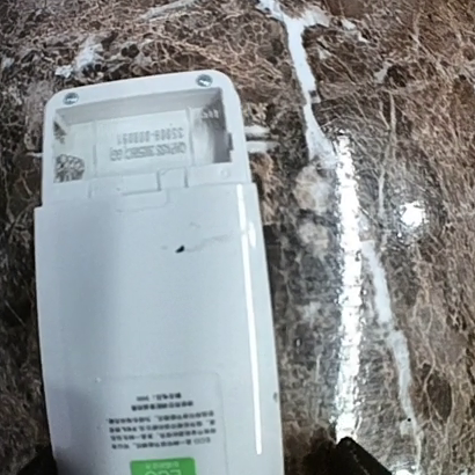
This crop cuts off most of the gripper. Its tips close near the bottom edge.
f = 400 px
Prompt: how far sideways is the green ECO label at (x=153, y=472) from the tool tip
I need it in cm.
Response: That's 1.1 cm to the left.

